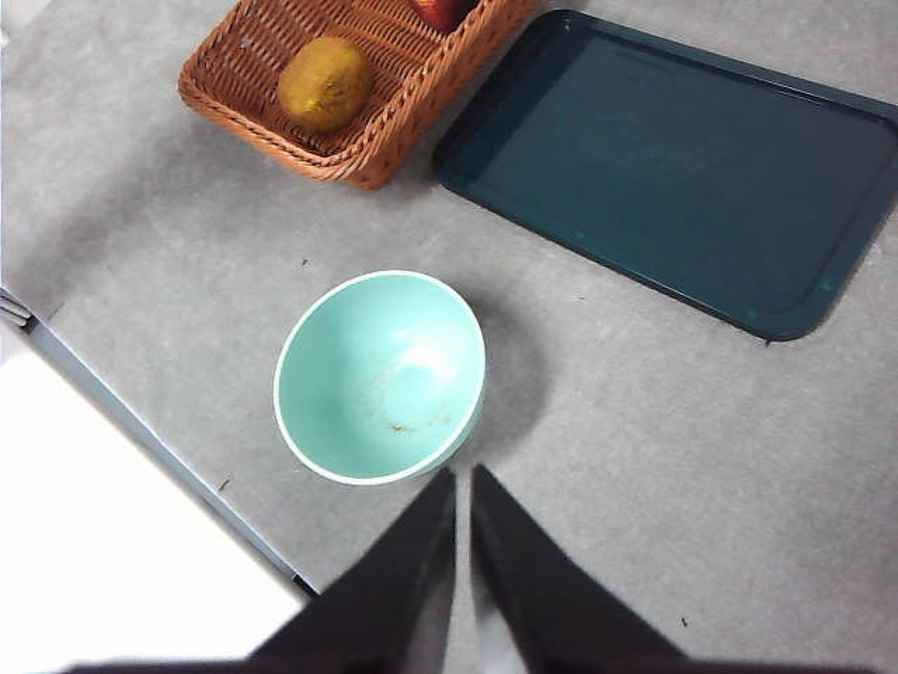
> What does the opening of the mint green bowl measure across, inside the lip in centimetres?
11.2
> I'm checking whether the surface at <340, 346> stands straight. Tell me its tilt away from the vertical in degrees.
23
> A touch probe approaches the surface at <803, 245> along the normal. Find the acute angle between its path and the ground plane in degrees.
90
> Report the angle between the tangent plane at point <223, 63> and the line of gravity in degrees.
17
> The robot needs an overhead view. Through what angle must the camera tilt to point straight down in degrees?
28
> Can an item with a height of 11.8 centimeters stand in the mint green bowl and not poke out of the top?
no
